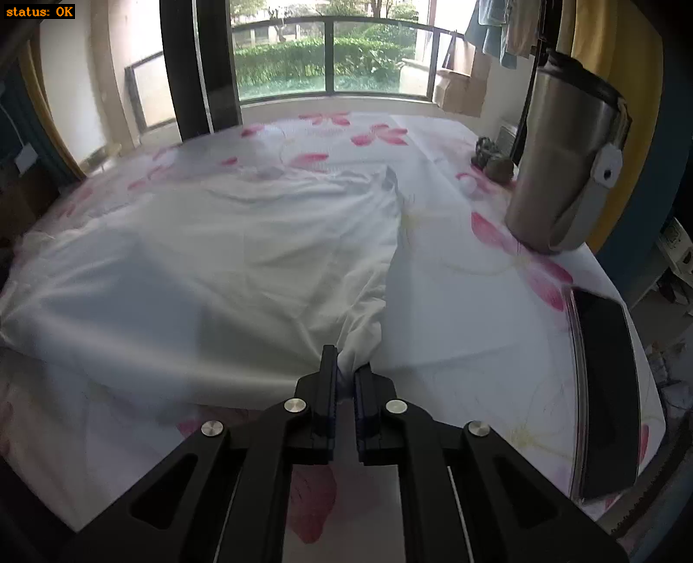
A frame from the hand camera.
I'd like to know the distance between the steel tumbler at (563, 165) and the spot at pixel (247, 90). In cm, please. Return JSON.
{"result_cm": 199.0}
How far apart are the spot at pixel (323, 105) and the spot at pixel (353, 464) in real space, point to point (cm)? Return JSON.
{"result_cm": 190.8}
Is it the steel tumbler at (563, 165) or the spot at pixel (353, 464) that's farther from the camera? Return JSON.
{"result": "steel tumbler at (563, 165)"}
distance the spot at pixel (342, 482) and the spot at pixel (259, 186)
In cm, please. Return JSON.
{"result_cm": 26.5}
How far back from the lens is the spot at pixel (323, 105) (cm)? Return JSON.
{"result_cm": 148.8}
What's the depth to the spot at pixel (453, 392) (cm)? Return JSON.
{"result_cm": 12.6}
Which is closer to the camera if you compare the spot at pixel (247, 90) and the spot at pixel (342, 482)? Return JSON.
{"result": "spot at pixel (342, 482)"}
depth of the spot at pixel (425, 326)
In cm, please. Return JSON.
{"result_cm": 15.3}
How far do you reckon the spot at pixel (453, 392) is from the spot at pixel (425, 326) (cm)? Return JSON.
{"result_cm": 4.3}
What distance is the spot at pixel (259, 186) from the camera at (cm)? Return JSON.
{"result_cm": 25.6}
